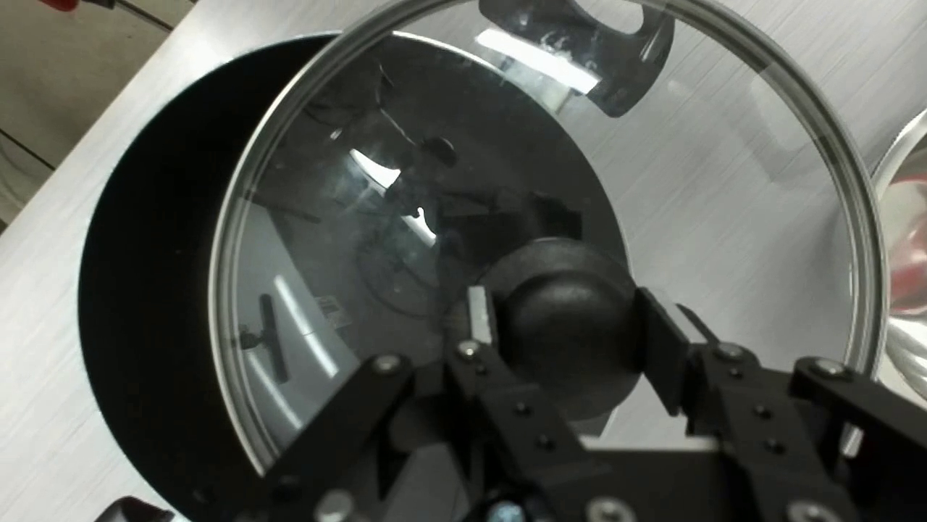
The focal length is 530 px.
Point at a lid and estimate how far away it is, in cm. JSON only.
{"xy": [661, 142], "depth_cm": 34.1}
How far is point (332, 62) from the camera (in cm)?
19.9
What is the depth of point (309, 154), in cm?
20.6
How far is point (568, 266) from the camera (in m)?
0.162
